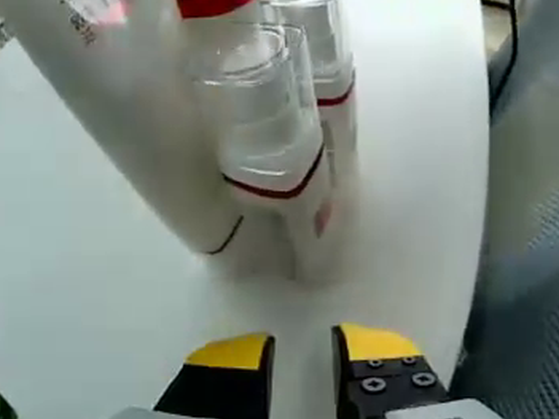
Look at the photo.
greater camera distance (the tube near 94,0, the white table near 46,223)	the white table
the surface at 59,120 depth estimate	31 cm
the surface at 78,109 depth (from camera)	7 cm
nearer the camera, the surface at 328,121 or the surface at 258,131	the surface at 258,131
